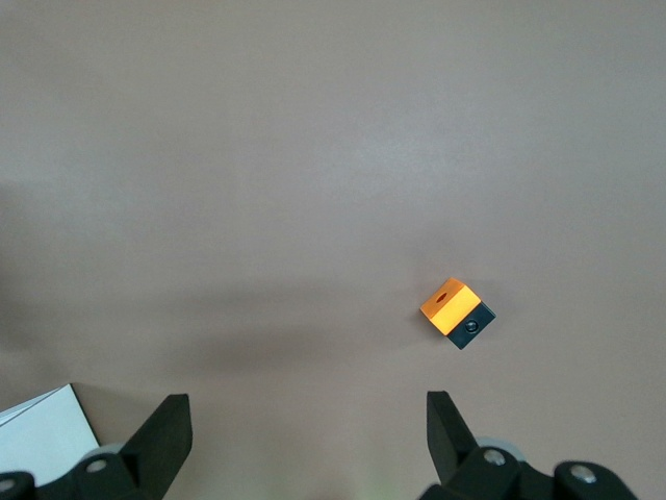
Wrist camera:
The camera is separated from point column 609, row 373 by 25.8 in.
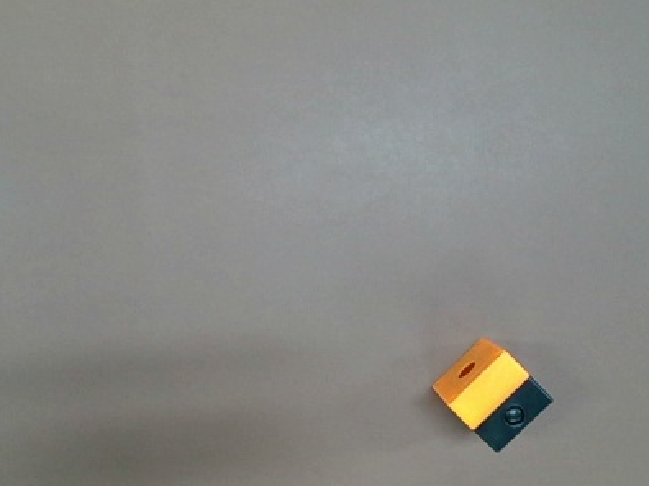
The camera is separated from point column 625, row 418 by 25.5 in.
